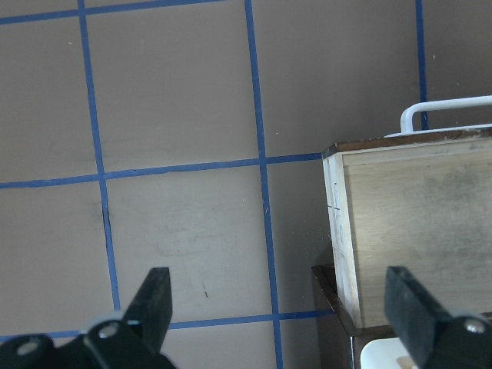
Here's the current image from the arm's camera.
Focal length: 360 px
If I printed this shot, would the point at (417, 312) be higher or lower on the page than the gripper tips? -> In the shot, the point at (417, 312) appears lower than the gripper tips.
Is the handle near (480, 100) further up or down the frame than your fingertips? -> The handle near (480, 100) is further up in the frame.
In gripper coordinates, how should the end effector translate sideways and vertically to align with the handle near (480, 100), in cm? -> Shift 22.0 cm right and 7.9 cm up.
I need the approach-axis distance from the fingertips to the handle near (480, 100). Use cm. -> Approx. 23.8 cm.
